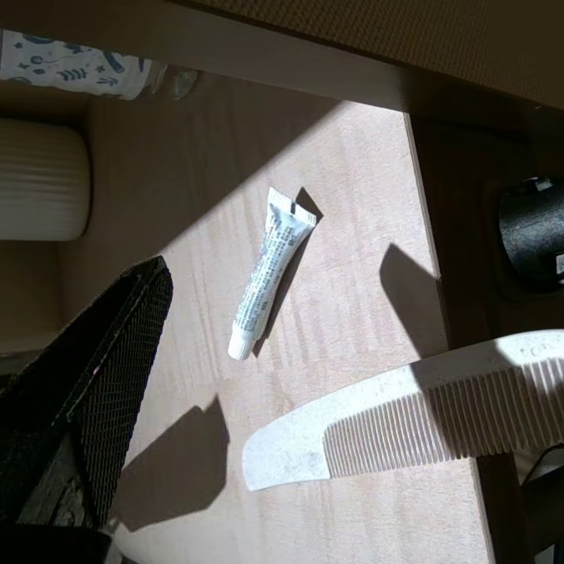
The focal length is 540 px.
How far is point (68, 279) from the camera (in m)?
0.491
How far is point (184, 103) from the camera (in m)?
0.269
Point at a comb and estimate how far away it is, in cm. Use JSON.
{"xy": [438, 410], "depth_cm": 13.9}
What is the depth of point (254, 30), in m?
0.102
